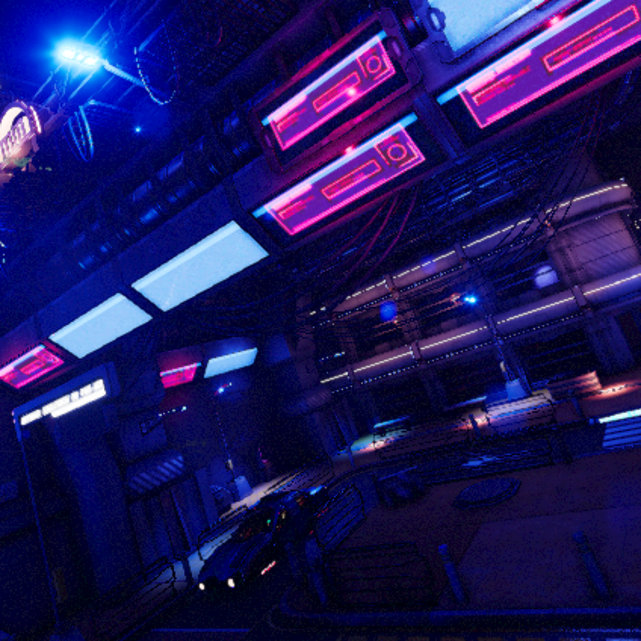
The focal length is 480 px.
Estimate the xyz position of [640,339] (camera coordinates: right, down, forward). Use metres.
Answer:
(16.82, 0.80, 25.80)

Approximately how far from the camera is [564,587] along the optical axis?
32.5 feet

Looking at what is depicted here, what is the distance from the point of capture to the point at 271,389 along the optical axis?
112 ft

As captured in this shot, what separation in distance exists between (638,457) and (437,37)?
1289cm

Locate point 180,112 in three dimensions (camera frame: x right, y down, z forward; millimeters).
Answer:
(-3604, -5397, 11838)

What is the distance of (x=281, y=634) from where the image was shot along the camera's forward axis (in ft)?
41.4

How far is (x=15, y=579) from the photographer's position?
18685mm

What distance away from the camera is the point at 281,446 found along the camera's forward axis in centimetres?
3243

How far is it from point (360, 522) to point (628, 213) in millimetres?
25475

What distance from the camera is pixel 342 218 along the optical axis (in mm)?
11056

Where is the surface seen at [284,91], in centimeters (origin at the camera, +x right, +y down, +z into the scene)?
(-75, -487, 965)

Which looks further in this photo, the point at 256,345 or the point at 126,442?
the point at 256,345

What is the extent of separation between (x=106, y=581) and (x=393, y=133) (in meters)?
18.6

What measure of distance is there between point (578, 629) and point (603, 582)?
0.88 meters

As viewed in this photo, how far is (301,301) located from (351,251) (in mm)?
8729

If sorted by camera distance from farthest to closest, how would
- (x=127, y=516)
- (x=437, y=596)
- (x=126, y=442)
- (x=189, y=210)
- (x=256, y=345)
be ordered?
(x=256, y=345)
(x=126, y=442)
(x=127, y=516)
(x=189, y=210)
(x=437, y=596)

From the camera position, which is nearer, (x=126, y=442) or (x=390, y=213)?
(x=390, y=213)

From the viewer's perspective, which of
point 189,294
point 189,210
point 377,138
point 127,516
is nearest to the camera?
point 377,138

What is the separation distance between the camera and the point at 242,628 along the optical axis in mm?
13675

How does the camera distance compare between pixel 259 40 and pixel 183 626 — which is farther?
pixel 183 626

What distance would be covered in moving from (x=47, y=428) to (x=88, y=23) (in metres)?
42.3

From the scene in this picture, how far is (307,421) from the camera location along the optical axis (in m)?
31.0

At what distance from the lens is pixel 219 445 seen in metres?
29.4
